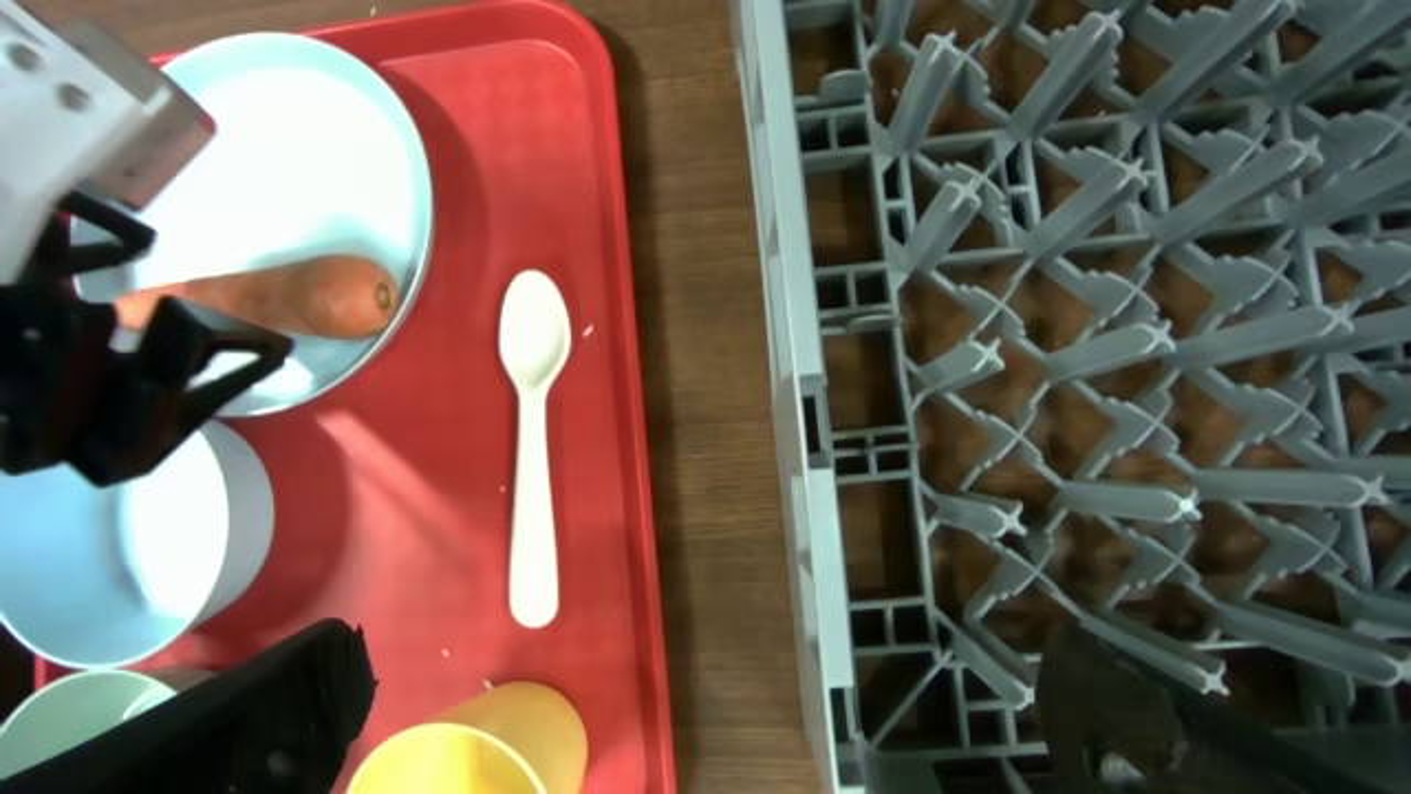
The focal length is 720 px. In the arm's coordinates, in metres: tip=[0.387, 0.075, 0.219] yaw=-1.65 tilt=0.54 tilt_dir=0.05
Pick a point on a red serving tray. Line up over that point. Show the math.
Red serving tray: at (389, 459)
Where the gripper would land: (740, 526)
Offset right in the picture ≈ -0.165 m
Offset up in the picture ≈ 0.029 m
Picture right, in the arm's axes = (cos(yaw), sin(yaw)) = (cos(-1.65), sin(-1.65)) = (-0.079, -0.997)
Picture up, in the arm's axes = (-sin(yaw), cos(yaw)) = (0.997, -0.079)
Move = offset right × picture right + offset up × picture up = -0.165 × (-0.079, -0.997) + 0.029 × (0.997, -0.079) = (0.042, 0.162) m
Target = tip + move = (0.387, 0.075) + (0.042, 0.162) = (0.429, 0.237) m
Length of the move = √(0.042² + 0.162²) = 0.167 m
Lined up before moving (within 0.02 m)? 0.167 ≥ 0.02, so no
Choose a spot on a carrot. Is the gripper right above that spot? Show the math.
Carrot: at (325, 296)
Where the gripper would land: (740, 526)
Offset right in the picture ≈ -0.177 m
Offset up in the picture ≈ 0.098 m
Picture right, in the arm's axes = (cos(yaw), sin(yaw)) = (cos(-1.65), sin(-1.65)) = (-0.079, -0.997)
Picture up, in the arm's axes = (-sin(yaw), cos(yaw)) = (0.997, -0.079)
Move = offset right × picture right + offset up × picture up = -0.177 × (-0.079, -0.997) + 0.098 × (0.997, -0.079) = (0.112, 0.169) m
Target = tip + move = (0.387, 0.075) + (0.112, 0.169) = (0.499, 0.244) m
Length of the move = √(0.112² + 0.169²) = 0.203 m
Lined up (within 0.02 m)? 0.203 ≥ 0.02, so no
